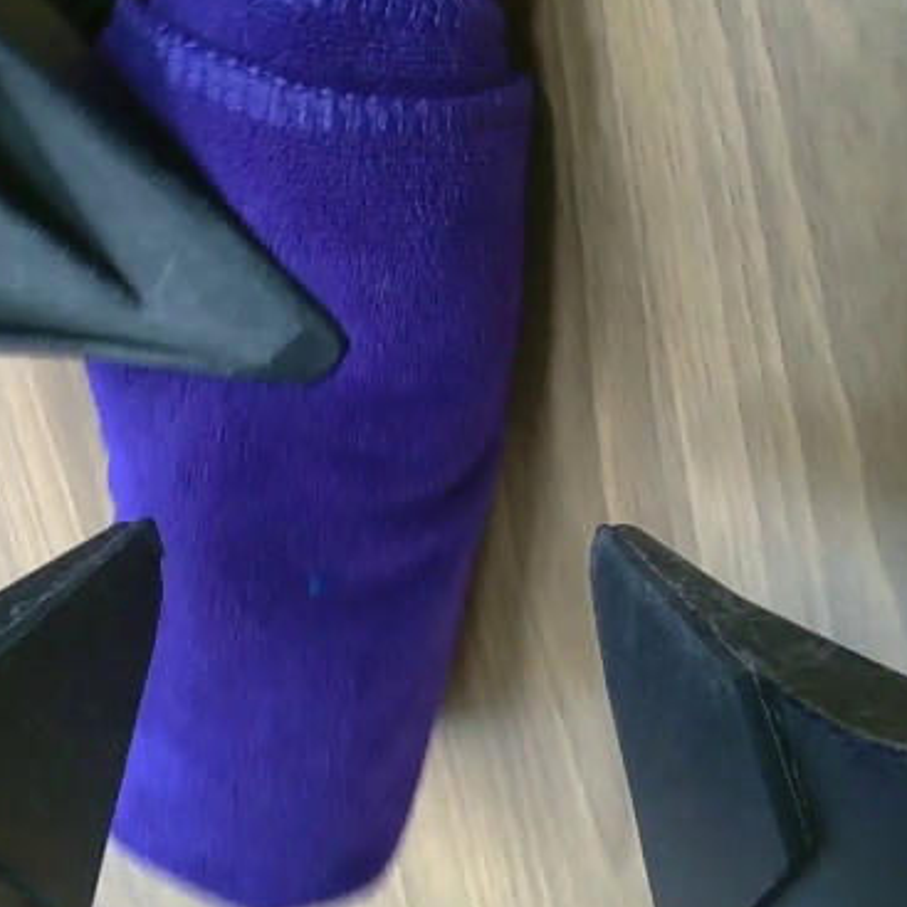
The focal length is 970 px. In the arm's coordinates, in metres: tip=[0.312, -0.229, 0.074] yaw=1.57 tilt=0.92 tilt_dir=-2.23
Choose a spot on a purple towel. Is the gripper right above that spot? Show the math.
Purple towel: at (315, 40)
Where the gripper would land: (586, 447)
Error right in the image ≈ -0.016 m
Error up in the image ≈ 0.072 m
Image right, in the arm's axes = (cos(yaw), sin(yaw)) = (cos(1.57), sin(1.57)) = (0.001, 1.000)
Image up, in the arm's axes = (-sin(yaw), cos(yaw)) = (-1.000, 0.001)
Move = error right × image right + error up × image up = -0.016 × (0.001, 1.000) + 0.072 × (-1.000, 0.001) = (-0.072, -0.016) m
Target = tip + move = (0.312, -0.229) + (-0.072, -0.016) = (0.240, -0.245) m
Length of the move = √((-0.072)² + (-0.016)²) = 0.074 m
Lined up (within 0.02 m)? 0.074 ≥ 0.02, so no
